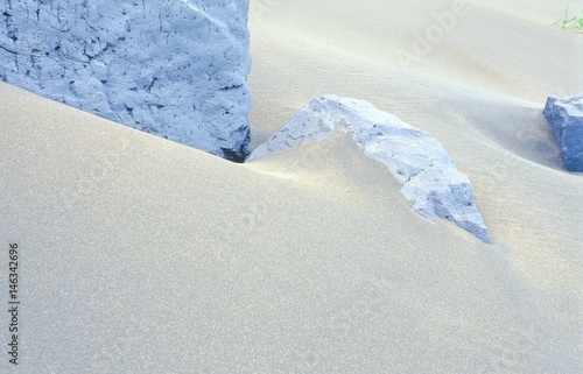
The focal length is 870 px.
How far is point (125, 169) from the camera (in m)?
2.88
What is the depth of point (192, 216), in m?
2.82
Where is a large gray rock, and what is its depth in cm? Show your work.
Pixel: (392, 152)
Endpoints: (301, 110), (487, 233)
Apparent size = √((487 − 301)² + (233 − 110)²) = 223 px
Physical size ≈ 85.0 cm
Depth = focal length × physical size ÷ apparent size = 870 × 85.0 ÷ 223 = 331.6 cm
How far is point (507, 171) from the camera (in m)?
3.67
